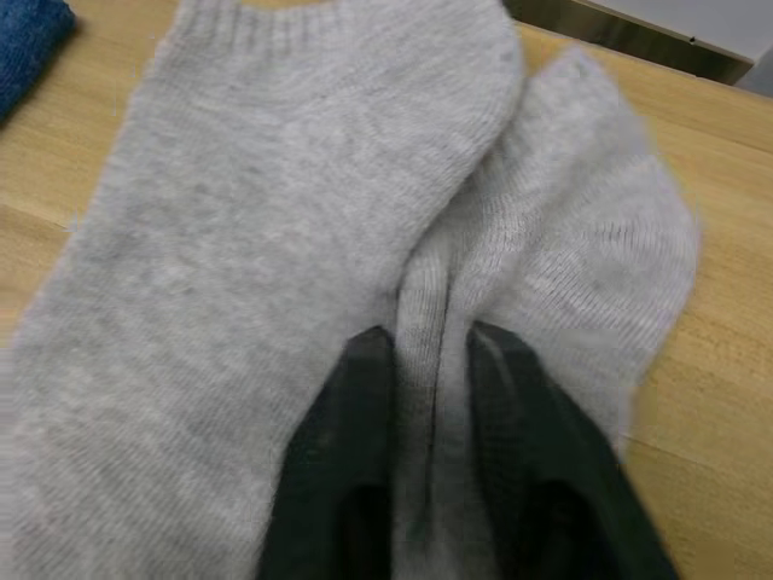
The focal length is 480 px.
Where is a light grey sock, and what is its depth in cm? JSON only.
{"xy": [564, 242], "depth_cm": 10.3}
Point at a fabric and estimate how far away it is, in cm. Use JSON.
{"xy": [33, 24], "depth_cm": 13.1}
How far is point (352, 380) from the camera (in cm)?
7.6
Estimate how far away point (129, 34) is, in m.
0.138
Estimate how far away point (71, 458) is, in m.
0.085
